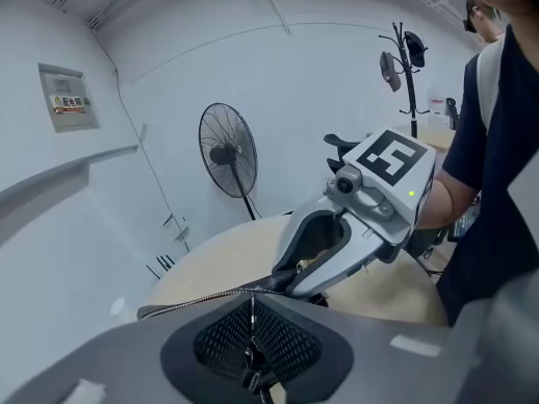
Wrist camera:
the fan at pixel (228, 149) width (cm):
41.5
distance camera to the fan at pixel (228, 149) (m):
1.171
